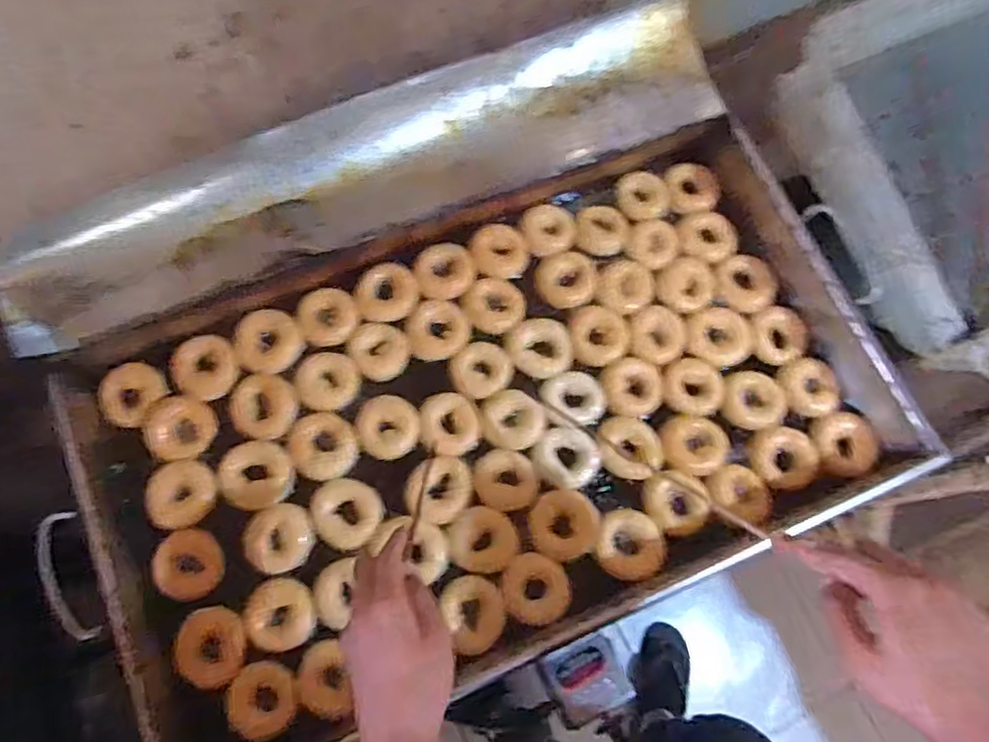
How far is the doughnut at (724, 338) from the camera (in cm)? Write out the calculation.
Edge pixels: (688, 342), (753, 342)
Real span ≈ 8.0 cm
Span in the image = 753 - 688 = 65 px
Focal length ≈ 650 px
Depth = focal length × real span / span in the image = 650 × 8.0 / 65 = 80.0 cm
